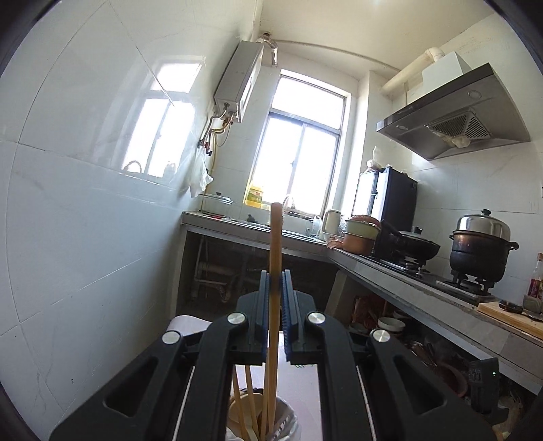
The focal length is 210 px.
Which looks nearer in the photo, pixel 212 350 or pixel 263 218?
pixel 212 350

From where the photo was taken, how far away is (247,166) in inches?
69.76

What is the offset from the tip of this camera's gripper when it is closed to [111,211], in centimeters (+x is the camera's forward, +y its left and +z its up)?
(32.2, 44.5, 8.2)

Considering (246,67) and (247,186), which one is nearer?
(246,67)

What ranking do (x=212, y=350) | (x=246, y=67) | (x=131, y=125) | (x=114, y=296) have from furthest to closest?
(x=246, y=67) → (x=114, y=296) → (x=131, y=125) → (x=212, y=350)

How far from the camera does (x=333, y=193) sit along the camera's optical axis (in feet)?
6.18

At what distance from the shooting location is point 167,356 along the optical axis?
5.6 cm

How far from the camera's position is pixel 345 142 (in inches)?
72.86

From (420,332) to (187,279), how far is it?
161.5cm

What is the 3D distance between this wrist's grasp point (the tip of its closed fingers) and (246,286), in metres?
1.55

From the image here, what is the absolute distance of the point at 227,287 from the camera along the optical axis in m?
1.69

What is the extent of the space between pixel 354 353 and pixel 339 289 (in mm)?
1170

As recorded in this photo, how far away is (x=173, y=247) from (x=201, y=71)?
96.1 centimetres

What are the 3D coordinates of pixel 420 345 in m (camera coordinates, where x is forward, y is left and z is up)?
(0.607, -0.625, -0.491)

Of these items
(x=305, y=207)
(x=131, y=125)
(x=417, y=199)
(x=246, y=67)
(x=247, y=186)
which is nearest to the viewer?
(x=131, y=125)

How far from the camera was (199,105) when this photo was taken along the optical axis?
2.886 ft

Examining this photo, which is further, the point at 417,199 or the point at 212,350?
the point at 417,199

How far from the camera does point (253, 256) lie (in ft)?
5.15

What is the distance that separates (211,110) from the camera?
1.11 metres

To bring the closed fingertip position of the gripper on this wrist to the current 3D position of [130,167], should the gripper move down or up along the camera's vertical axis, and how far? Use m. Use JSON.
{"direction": "up", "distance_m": 0.218}

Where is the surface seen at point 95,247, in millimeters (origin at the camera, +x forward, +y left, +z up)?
(400, 461, -48)

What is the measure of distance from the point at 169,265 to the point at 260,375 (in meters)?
0.90

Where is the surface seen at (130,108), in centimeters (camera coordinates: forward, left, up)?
(38.7, 37.1, 31.6)

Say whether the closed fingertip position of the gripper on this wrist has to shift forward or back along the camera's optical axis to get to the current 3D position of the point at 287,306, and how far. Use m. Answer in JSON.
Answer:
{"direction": "back", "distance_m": 0.040}

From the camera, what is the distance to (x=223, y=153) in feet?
5.65

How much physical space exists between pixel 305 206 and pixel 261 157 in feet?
2.04

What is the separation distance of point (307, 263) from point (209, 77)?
1.43 metres
